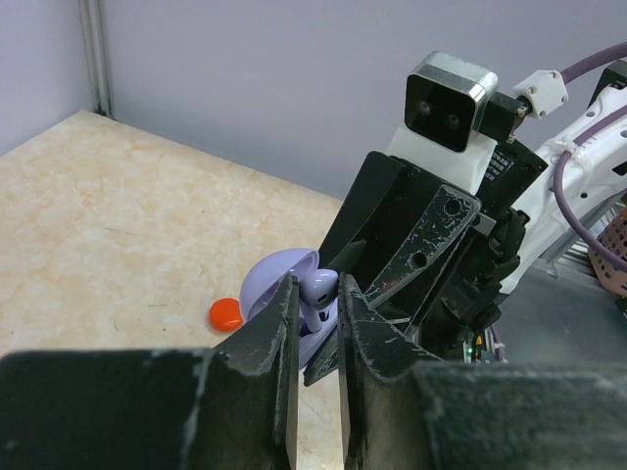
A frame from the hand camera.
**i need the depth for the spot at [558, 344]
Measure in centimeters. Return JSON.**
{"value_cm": 65.2}

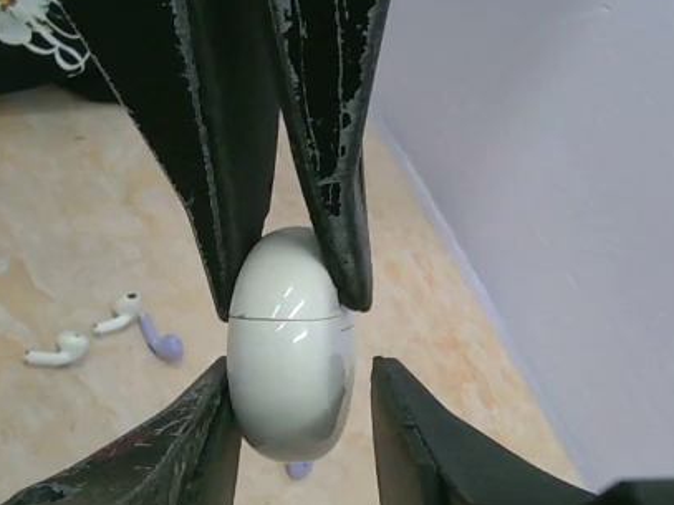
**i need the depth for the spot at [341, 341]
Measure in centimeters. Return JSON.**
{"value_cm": 12.7}

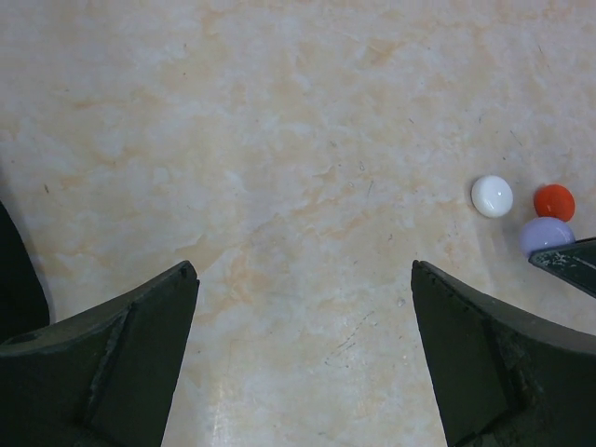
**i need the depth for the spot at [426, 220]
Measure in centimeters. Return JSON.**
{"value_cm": 39.5}

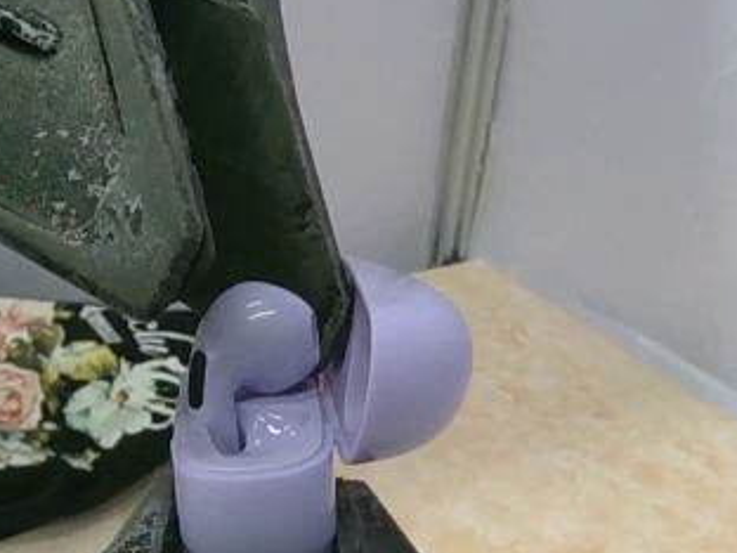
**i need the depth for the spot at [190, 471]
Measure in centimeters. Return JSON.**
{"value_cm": 10.7}

